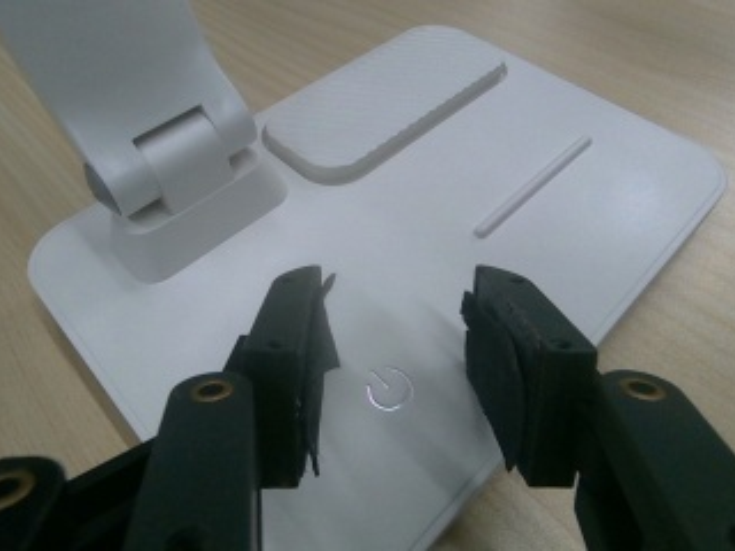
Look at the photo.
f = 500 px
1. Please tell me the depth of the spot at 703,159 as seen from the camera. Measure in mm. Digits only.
151
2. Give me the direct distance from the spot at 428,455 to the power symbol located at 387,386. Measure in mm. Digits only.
16
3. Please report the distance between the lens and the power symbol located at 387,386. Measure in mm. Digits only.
107
